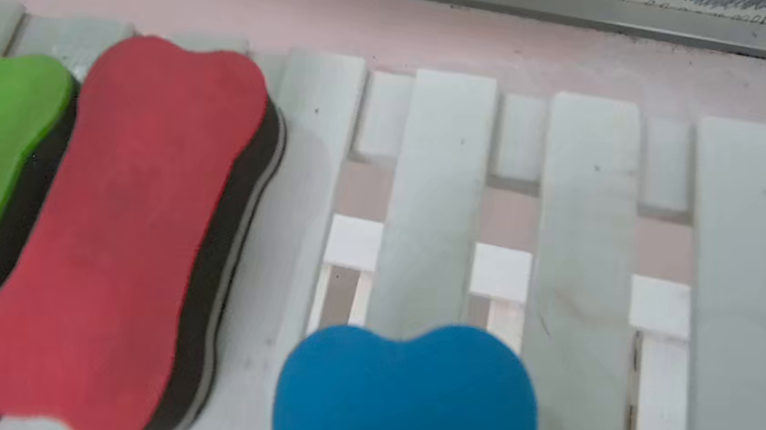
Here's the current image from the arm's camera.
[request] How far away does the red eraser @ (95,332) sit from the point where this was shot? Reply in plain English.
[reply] The distance from the camera to the red eraser @ (95,332) is 10.7cm.
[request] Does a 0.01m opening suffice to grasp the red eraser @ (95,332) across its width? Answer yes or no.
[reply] No
